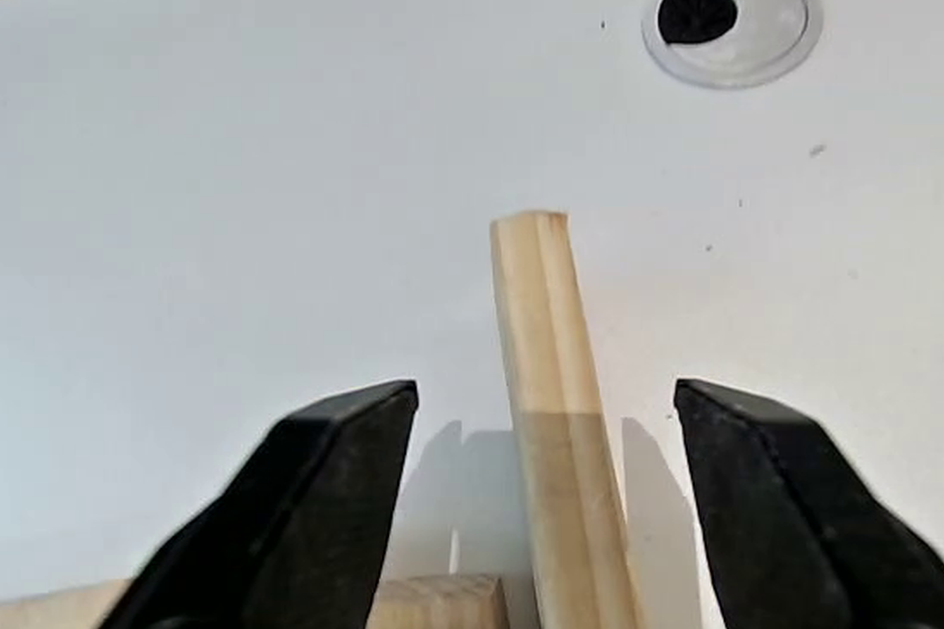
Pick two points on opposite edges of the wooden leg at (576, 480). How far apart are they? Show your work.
Actual size ≈ 1.8 cm
Edge pixels: (524, 489), (614, 474)
Apparent size = √((614 − 524)² + (489 − 474)²) = 91 px
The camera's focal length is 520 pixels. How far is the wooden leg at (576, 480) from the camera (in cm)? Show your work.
Depth = focal length × actual size ÷ apparent size = 520 × 1.8 ÷ 91 = 10.3 cm
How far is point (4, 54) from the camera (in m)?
0.23
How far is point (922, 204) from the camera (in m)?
0.15
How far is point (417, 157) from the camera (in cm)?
17.9
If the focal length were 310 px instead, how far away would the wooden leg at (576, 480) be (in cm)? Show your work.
Depth = focal length × actual size ÷ apparent size = 310 × 1.8 ÷ 91 = 6.1 cm
